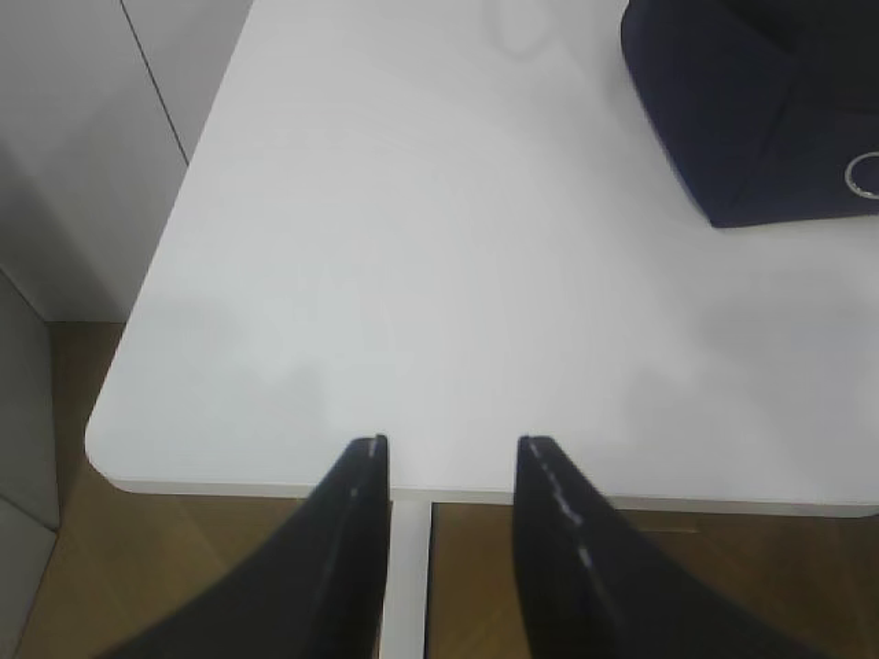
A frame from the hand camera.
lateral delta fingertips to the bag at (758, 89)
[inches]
right by 6.7
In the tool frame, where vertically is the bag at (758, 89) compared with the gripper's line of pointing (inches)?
up by 2.0
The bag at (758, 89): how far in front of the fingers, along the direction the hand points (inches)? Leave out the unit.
11.3
